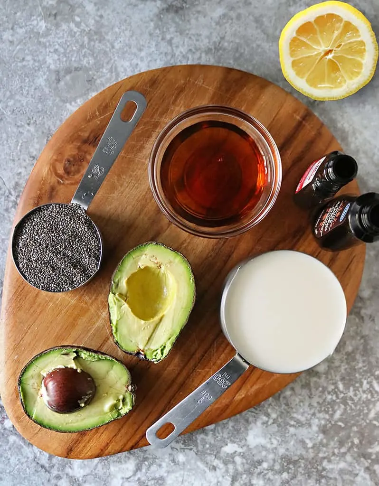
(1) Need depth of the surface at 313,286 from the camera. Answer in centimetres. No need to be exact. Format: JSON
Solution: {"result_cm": 52}
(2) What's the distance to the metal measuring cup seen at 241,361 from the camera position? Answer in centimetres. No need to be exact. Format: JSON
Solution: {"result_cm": 54}
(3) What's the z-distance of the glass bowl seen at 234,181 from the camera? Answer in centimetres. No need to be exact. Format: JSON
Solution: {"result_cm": 54}
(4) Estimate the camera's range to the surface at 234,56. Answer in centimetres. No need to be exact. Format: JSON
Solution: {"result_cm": 62}
